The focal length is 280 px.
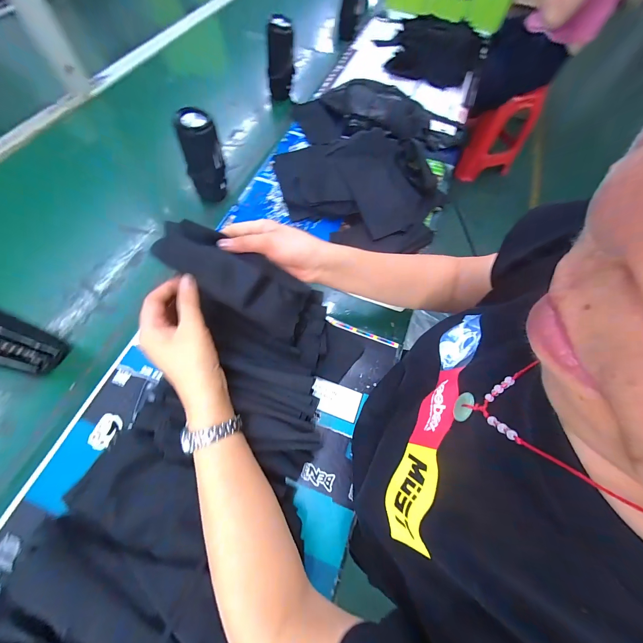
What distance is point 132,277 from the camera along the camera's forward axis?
46.9 centimetres

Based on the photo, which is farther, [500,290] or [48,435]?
[48,435]

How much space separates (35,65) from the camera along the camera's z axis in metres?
0.82

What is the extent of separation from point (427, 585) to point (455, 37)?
3.491 ft

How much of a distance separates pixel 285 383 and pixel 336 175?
15.15 inches

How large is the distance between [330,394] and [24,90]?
1.29 m

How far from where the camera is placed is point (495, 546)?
150 millimetres

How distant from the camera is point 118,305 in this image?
45.6 cm

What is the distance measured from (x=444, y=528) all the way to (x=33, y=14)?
3.553 ft

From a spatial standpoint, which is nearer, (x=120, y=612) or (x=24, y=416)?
(x=120, y=612)

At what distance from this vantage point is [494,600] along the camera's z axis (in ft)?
0.46

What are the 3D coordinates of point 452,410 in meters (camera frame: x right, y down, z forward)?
(0.102, 0.069, 0.219)

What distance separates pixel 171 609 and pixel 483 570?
25.6 centimetres

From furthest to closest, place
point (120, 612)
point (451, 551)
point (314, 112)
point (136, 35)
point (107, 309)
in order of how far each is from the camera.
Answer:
point (136, 35) → point (314, 112) → point (107, 309) → point (120, 612) → point (451, 551)

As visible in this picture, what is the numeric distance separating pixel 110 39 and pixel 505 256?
5.059ft

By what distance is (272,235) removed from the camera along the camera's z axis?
1.073 ft

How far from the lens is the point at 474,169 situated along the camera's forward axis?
5.024 feet

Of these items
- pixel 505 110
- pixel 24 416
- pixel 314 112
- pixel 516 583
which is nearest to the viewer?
pixel 516 583

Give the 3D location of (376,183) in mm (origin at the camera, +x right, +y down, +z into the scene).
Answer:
(97, -243, 496)

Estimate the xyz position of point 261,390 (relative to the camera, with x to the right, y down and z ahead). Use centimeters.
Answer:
(-7.1, 8.1, 33.0)

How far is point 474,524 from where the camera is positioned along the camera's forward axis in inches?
6.51

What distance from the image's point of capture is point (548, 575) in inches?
4.98
